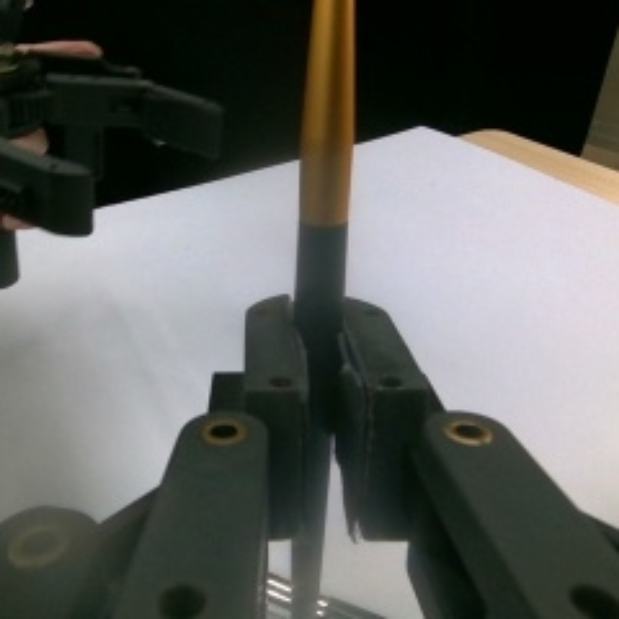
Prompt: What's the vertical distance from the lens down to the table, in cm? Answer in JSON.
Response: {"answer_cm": 21.9}

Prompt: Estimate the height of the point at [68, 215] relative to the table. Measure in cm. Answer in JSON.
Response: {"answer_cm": 14.6}

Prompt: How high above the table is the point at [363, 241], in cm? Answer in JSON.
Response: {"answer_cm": 0.0}

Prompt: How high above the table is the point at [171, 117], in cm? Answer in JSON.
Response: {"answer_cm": 14.5}

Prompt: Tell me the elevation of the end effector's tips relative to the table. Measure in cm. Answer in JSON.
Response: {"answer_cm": 14.8}

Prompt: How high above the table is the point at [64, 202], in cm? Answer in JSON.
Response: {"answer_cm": 15.1}

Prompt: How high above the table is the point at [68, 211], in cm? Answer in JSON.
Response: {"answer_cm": 14.8}

